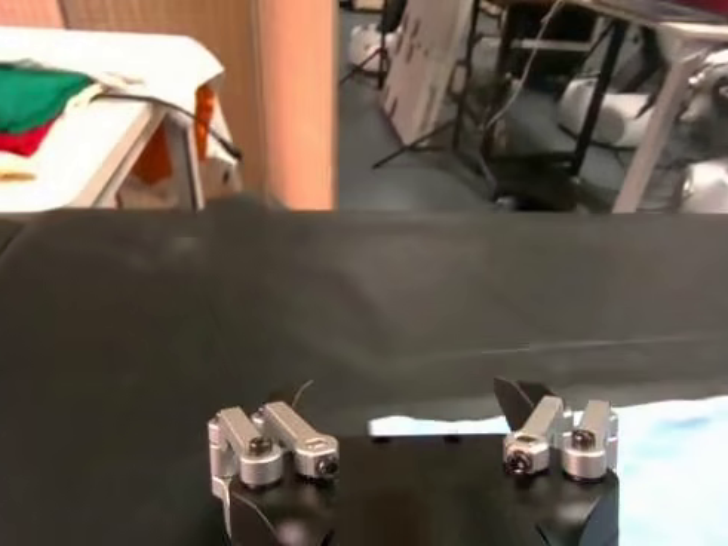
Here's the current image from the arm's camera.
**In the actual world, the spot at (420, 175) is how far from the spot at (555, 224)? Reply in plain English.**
It's about 1871 mm.

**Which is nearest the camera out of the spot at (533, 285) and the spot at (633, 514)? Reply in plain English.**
The spot at (633, 514) is closest.

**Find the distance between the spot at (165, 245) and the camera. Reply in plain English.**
It's about 358 mm away.

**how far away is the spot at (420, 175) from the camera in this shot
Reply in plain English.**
It's about 2231 mm away.

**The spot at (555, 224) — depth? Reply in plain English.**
406 mm.

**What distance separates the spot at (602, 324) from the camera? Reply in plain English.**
313 mm or so.

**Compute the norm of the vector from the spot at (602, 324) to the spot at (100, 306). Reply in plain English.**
~320 mm

